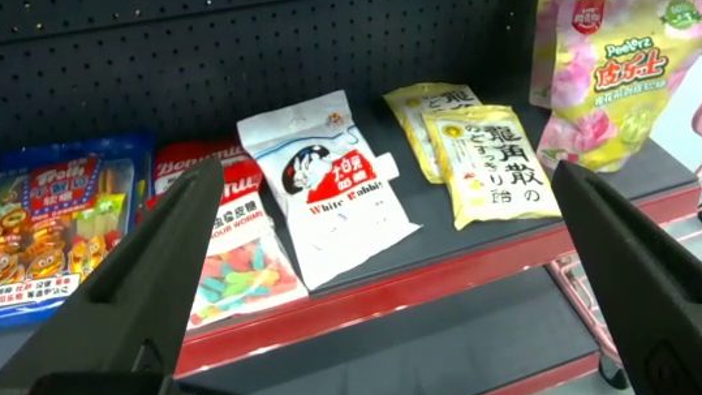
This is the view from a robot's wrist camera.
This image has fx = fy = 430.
Along the viewing direction, how far away is the surface at column 567, row 378 in cm? Round it.
Answer:
The camera depth at the surface at column 567, row 378 is 80 centimetres.
Which object has the greater depth, the surface at column 383, row 78 or the surface at column 31, row 295?
Answer:
Out of the surface at column 383, row 78 and the surface at column 31, row 295, the one further from the camera is the surface at column 383, row 78.
Which of the surface at column 401, row 164 and the surface at column 439, row 247 is the camera farther from?
Answer:
Of the surface at column 401, row 164 and the surface at column 439, row 247, the one with the larger depth is the surface at column 401, row 164.
Quick one: depth of the surface at column 387, row 141 in cm? Round it.
Answer:
The surface at column 387, row 141 is at a depth of 57 centimetres.
